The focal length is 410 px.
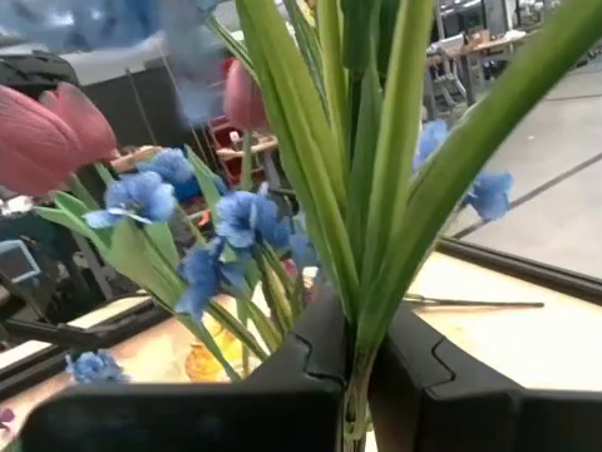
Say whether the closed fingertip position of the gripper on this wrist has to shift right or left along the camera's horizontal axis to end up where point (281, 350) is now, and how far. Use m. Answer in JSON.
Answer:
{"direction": "left", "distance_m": 0.018}

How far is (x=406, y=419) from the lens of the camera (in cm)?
6.5

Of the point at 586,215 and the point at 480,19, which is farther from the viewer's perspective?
the point at 480,19

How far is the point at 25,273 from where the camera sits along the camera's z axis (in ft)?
7.55

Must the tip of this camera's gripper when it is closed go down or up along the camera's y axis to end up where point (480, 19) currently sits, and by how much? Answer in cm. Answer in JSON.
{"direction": "up", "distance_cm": 207.8}

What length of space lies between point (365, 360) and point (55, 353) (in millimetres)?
706

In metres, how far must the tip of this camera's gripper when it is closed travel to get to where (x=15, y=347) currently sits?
0.83

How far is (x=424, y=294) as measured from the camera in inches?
20.43

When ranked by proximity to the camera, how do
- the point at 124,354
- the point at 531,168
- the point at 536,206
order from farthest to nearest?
1. the point at 531,168
2. the point at 536,206
3. the point at 124,354

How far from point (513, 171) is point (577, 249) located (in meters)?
1.32

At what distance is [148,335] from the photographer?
64.2 cm

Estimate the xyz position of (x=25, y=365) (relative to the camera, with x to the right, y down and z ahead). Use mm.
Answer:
(-423, 215, 634)

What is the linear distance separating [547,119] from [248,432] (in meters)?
4.92

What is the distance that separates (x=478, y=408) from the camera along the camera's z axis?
0.140ft

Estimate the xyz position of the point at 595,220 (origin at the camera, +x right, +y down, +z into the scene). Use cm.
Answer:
(162.2, -3.1, 214.9)

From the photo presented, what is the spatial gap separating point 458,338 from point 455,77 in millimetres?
4163

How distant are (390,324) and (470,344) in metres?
0.38

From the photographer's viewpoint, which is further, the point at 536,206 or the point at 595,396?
the point at 536,206

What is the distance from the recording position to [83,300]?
267.6cm

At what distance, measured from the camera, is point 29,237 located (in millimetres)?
2359

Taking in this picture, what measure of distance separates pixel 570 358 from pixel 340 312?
0.38 meters

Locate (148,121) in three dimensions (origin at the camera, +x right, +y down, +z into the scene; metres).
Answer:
(-1.395, -0.961, 3.778)

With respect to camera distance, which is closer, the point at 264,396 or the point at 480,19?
the point at 264,396

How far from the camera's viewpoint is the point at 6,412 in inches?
21.16

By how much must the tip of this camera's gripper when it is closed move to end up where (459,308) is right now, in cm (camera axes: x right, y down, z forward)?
(17.3, 7.8, 36.1)

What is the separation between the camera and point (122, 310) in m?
0.73

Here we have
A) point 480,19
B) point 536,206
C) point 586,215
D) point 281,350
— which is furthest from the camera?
point 480,19
